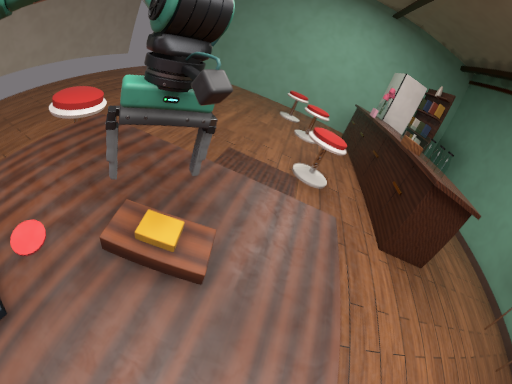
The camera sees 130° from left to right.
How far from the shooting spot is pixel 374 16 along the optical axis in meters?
3.639

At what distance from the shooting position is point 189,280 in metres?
0.290

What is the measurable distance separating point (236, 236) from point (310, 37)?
5.602 metres

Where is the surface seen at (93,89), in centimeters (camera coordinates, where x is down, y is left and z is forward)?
(-74.8, 118.6, 122.0)

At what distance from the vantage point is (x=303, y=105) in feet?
17.308

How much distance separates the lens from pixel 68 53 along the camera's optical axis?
11.425 feet

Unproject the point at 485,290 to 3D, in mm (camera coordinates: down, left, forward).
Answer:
(1572, -3663, 1974)

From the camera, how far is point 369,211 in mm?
2383

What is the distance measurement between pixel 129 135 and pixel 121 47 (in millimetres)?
7511

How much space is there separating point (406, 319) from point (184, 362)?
1.837 meters

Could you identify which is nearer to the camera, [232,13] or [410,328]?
[232,13]

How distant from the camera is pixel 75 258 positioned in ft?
0.781

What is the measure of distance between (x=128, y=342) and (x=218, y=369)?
0.112 m

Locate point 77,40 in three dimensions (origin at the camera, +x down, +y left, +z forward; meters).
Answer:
(-3.877, 4.568, 3.505)

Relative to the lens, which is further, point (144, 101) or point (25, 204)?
point (25, 204)

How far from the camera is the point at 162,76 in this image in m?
0.194

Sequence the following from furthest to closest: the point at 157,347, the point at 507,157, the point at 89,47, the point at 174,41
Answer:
the point at 89,47 → the point at 507,157 → the point at 157,347 → the point at 174,41

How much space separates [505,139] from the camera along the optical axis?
7.661 ft

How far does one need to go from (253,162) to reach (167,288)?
1.993m

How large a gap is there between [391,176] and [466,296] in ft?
6.485

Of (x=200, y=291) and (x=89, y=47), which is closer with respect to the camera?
(x=200, y=291)

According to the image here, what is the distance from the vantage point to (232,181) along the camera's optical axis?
52.7cm

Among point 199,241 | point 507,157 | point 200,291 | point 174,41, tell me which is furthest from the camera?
point 507,157
